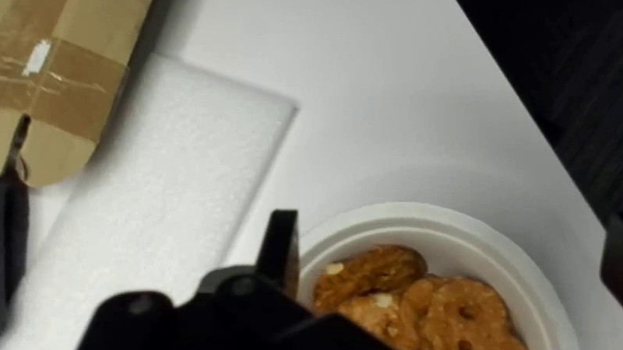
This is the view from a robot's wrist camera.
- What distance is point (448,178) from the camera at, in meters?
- Approximately 0.33 meters.
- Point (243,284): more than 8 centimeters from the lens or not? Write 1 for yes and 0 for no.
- 1
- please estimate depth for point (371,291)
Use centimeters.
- Approximately 30 centimeters.
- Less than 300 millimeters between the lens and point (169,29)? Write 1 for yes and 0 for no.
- 0
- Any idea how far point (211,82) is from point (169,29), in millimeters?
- Approximately 66 millimeters.
